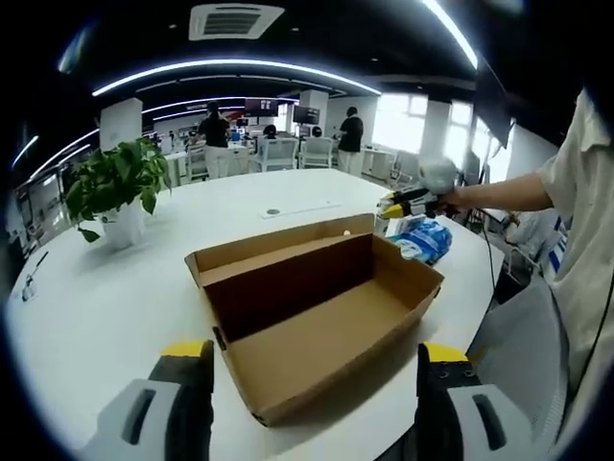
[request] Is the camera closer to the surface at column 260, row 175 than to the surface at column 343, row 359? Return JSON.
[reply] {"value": false}
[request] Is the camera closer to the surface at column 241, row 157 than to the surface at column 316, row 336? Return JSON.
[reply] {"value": false}
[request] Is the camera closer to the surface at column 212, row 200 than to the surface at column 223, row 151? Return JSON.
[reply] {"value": true}
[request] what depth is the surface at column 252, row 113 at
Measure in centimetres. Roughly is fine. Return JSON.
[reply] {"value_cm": 250}
